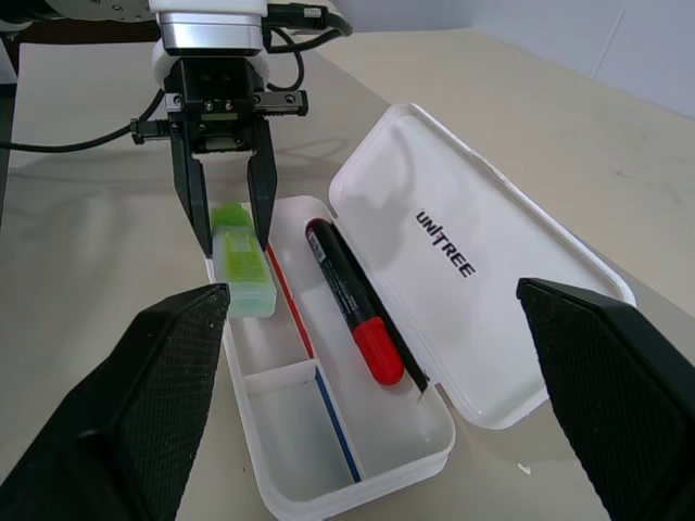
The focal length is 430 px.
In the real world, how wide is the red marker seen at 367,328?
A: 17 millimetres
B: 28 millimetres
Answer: A
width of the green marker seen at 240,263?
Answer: 26 millimetres
